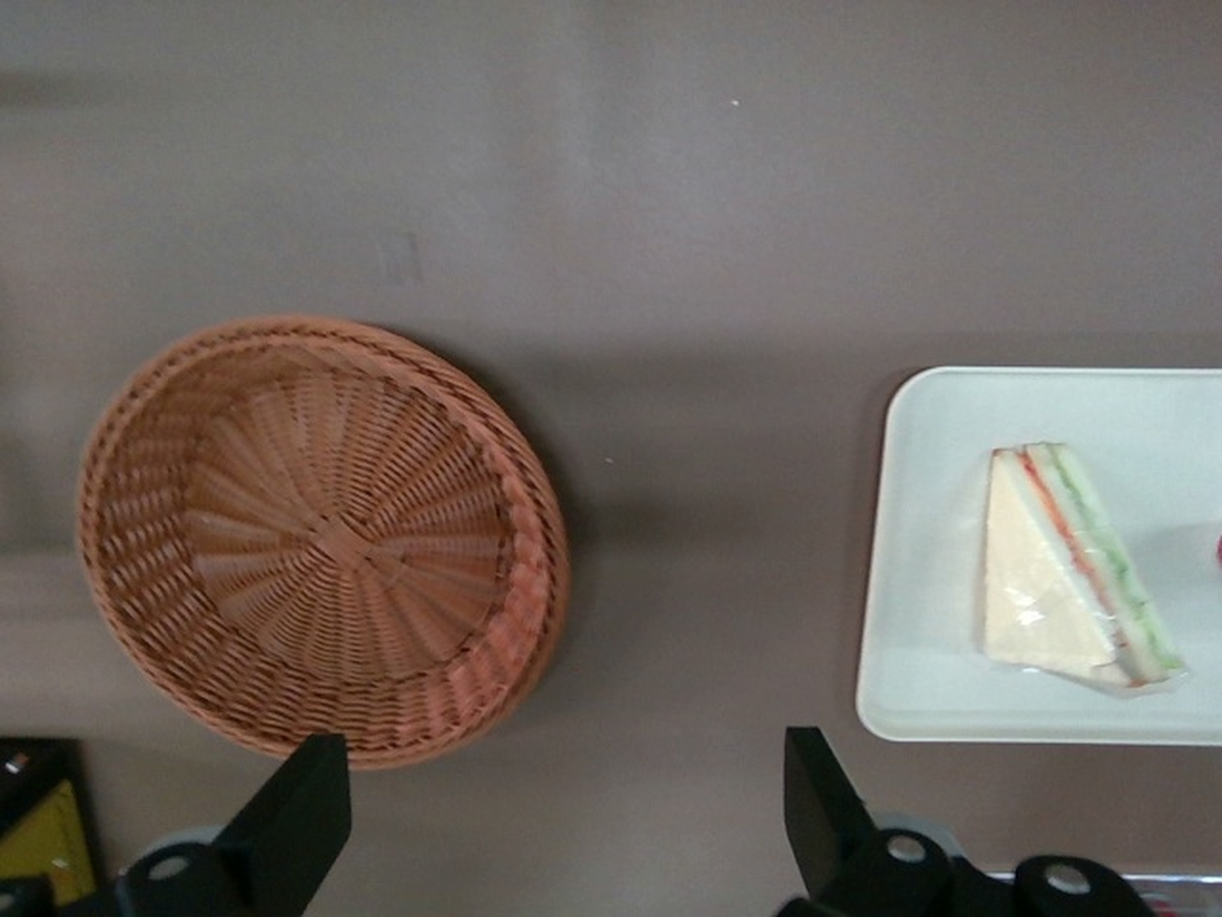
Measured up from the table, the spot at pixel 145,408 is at 4.6 centimeters.
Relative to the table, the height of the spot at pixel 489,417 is 5.6 centimeters.
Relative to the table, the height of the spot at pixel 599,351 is 0.0 centimeters.
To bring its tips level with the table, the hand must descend 31.1 centimeters.
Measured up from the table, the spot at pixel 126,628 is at 5.9 centimeters.
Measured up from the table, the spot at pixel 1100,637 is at 7.0 centimeters.
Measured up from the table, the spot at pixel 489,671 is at 4.0 centimeters.
